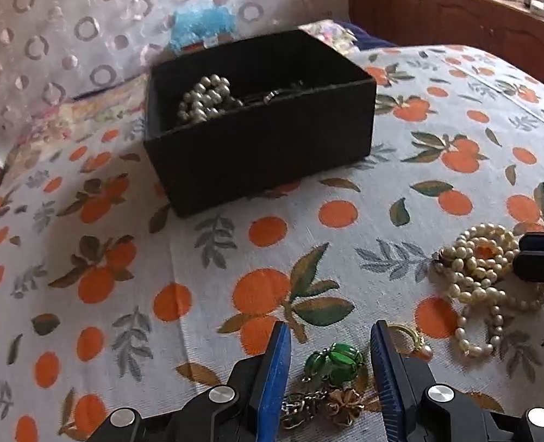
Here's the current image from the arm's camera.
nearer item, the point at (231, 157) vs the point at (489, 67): The point at (231, 157).
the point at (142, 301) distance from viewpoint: 6.3 inches.
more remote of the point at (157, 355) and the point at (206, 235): The point at (206, 235).
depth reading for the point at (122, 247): 7.4 inches.
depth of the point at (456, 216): 6.6 inches.
